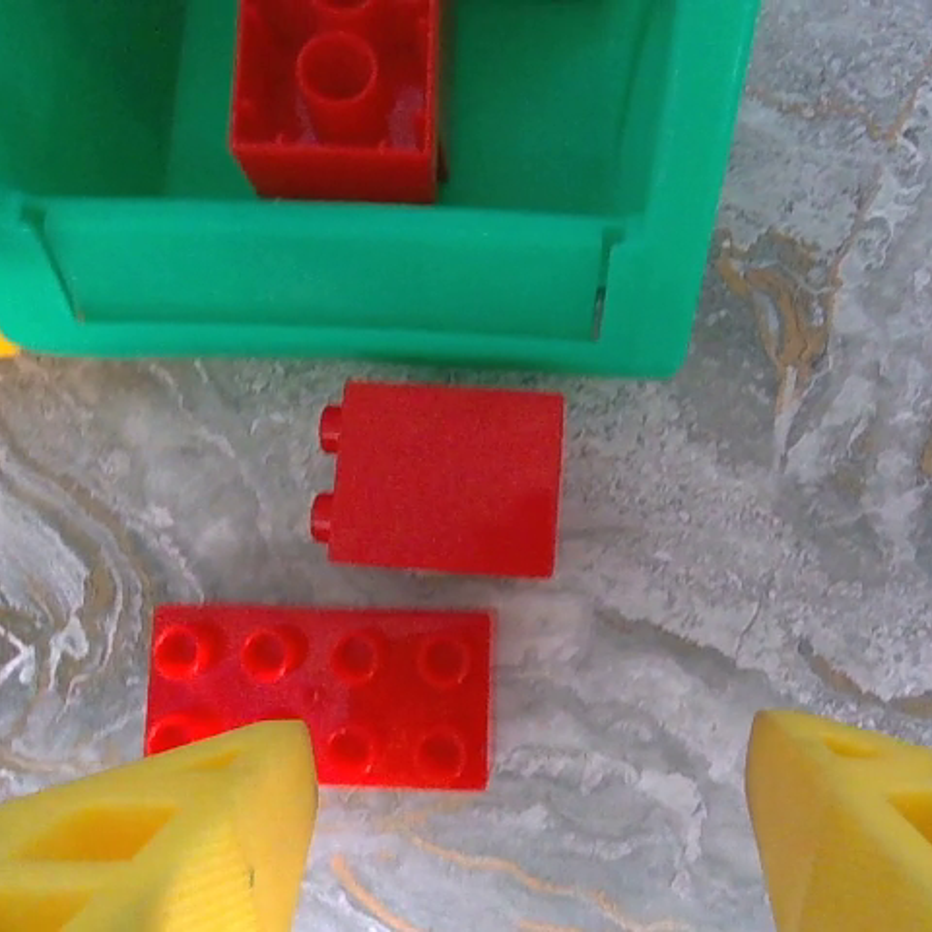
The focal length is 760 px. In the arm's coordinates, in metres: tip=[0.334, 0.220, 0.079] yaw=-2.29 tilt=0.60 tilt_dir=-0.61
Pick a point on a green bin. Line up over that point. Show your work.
Green bin: at (383, 272)
Going straight down, the gripper lands at: (553, 687)
Error right in the image: about -0.024 m
Error up in the image: about 0.071 m
Image right, in the arm's axes = (cos(yaw), sin(yaw)) = (cos(-2.29), sin(-2.29)) = (-0.659, -0.752)
Image up, in the arm's axes = (-sin(yaw), cos(yaw)) = (0.752, -0.659)
Move = error right * image right + error up * image up = -0.024 * (-0.659, -0.752) + 0.071 * (0.752, -0.659) = (0.069, -0.029) m
Goal = tip + move = (0.334, 0.220) + (0.069, -0.029) = (0.403, 0.191) m
Distance to move = sqrt(0.069^2 + (-0.029)^2) = 0.075 m
Lined up before the move (within 0.02 m)? 0.075 >= 0.02, so no
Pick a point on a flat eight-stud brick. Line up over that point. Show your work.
Flat eight-stud brick: at (317, 694)
Going straight down, the gripper lands at: (553, 687)
Error right in the image: about -0.041 m
Error up in the image: about 0.001 m
Image right, in the arm's axes = (cos(yaw), sin(yaw)) = (cos(-2.29), sin(-2.29)) = (-0.659, -0.752)
Image up, in the arm's axes = (-sin(yaw), cos(yaw)) = (0.752, -0.659)
Move = error right * image right + error up * image up = -0.041 * (-0.659, -0.752) + 0.001 * (0.752, -0.659) = (0.028, 0.030) m
Goal = tip + move = (0.334, 0.220) + (0.028, 0.030) = (0.362, 0.250) m
Distance to move = sqrt(0.028^2 + 0.030^2) = 0.041 m
Lined up before the move (within 0.02 m)? 0.041 >= 0.02, so no
